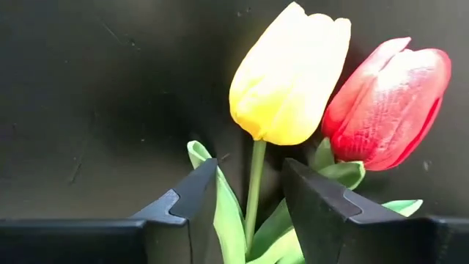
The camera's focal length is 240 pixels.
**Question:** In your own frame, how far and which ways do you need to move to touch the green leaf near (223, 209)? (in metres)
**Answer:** 0.015 m to the left, 0.013 m down, 0.011 m back

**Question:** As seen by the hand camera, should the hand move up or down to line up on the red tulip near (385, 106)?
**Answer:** up

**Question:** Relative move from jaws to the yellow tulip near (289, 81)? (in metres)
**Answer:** 0.006 m to the right, 0.044 m up, 0.024 m back

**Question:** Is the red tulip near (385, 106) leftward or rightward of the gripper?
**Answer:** right

